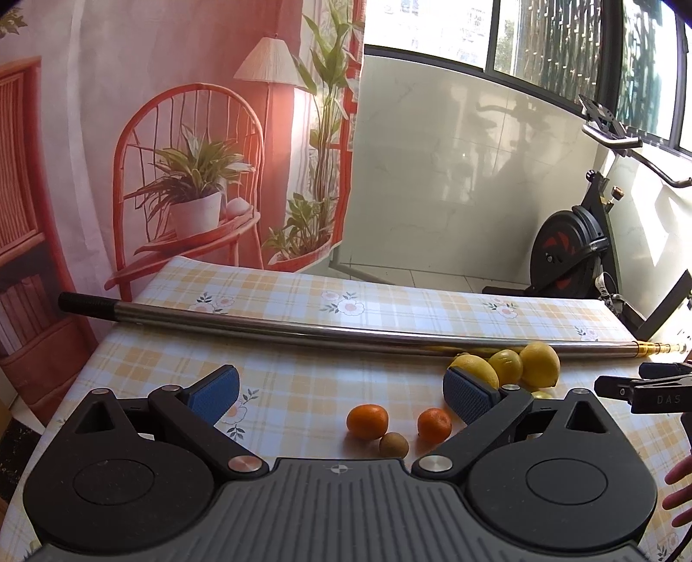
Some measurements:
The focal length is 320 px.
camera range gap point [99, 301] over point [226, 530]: 32cm
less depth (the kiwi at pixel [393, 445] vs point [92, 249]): the kiwi at pixel [393, 445]
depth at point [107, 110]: 37cm
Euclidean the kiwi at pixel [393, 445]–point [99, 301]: 42cm
